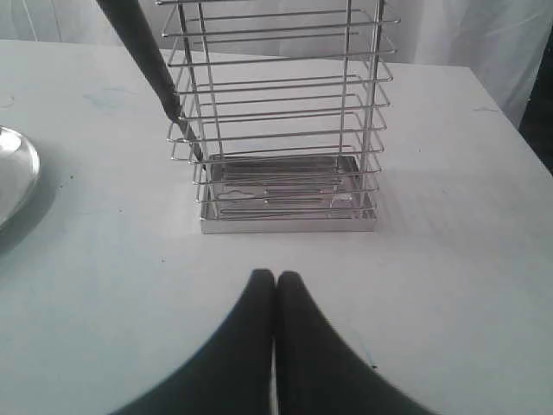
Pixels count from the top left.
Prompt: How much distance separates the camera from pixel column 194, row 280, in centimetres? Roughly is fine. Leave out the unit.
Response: 32

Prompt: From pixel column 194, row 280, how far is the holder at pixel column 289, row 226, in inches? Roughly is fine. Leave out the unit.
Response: 4

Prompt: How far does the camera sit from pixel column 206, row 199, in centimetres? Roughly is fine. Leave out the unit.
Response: 40

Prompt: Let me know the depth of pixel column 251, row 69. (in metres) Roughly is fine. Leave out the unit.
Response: 0.65

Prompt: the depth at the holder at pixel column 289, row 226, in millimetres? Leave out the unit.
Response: 366

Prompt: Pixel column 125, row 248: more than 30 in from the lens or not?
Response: No.

